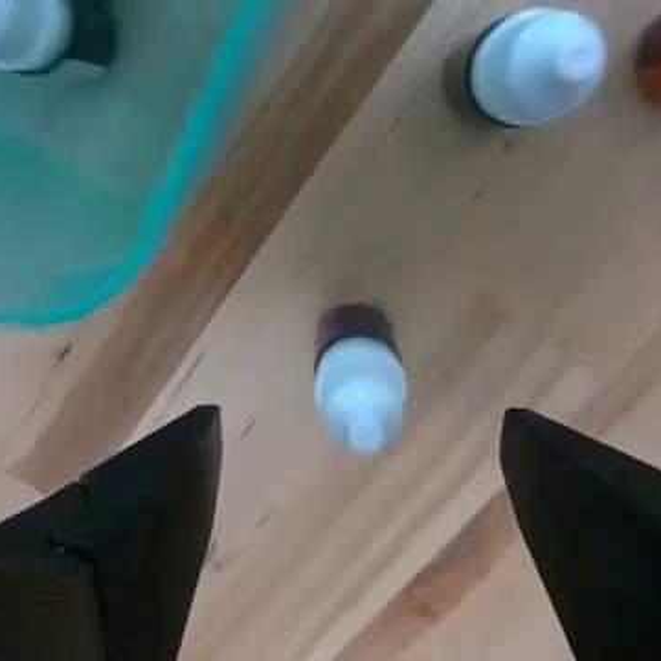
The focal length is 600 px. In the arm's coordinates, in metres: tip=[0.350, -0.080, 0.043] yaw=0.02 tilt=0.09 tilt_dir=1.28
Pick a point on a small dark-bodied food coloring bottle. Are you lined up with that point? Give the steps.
Small dark-bodied food coloring bottle: at (358, 373)
Where the gripper would land: (373, 439)
Offset right in the image: about -0.003 m
Offset up in the image: about 0.014 m
Image right, in the arm's axes = (cos(yaw), sin(yaw)) = (cos(0.02), sin(0.02)) = (1.000, 0.020)
Image up, in the arm's axes = (-sin(yaw), cos(yaw)) = (-0.020, 1.000)
Move = offset right * image right + offset up * image up = -0.003 * (1.000, 0.020) + 0.014 * (-0.020, 1.000) = (-0.003, 0.014) m
Target = tip + move = (0.350, -0.080) + (-0.003, 0.014) = (0.347, -0.066) m
Distance to move = sqrt((-0.003)^2 + 0.014^2) = 0.014 m
Lined up (within 0.02 m)? 0.014 < 0.02, so yes
